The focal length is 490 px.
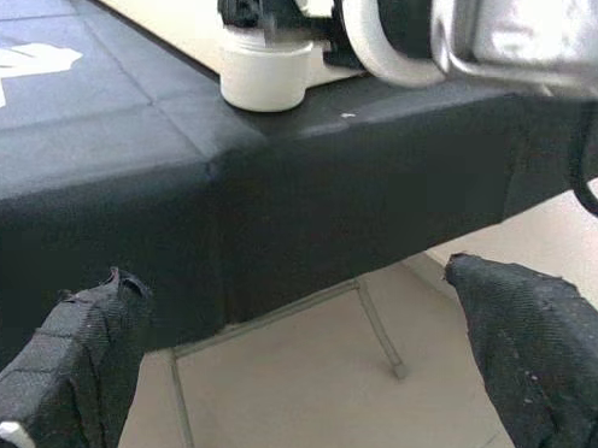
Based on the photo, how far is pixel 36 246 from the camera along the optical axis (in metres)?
0.21

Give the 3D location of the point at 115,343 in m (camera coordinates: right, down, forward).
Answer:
(-0.031, 0.020, 0.081)

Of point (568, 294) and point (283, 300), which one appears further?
point (283, 300)

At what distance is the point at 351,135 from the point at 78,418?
237 millimetres

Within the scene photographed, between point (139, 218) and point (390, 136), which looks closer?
point (139, 218)

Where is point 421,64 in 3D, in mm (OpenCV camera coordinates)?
(46, -61, 190)

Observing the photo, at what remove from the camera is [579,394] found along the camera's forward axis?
6.8 cm

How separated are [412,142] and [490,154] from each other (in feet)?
0.27

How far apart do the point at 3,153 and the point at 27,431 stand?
21.1 centimetres

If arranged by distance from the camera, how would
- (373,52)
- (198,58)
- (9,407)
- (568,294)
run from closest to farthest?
1. (9,407)
2. (568,294)
3. (373,52)
4. (198,58)

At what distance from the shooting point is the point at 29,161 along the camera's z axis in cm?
22.5

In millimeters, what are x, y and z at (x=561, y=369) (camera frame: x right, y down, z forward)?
(37, 21, 71)

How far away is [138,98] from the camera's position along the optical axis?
0.29 meters

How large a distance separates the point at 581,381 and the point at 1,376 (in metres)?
0.08

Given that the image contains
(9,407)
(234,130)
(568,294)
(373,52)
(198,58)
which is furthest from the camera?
(198,58)

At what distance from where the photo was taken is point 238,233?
26.5cm

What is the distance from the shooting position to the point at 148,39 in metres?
0.37

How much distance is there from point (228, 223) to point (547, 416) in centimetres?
20.2

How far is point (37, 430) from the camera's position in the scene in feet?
0.19

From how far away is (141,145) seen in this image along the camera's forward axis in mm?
247

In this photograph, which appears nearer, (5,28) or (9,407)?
(9,407)

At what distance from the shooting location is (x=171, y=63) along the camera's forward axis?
334 millimetres

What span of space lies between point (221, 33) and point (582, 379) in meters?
0.26
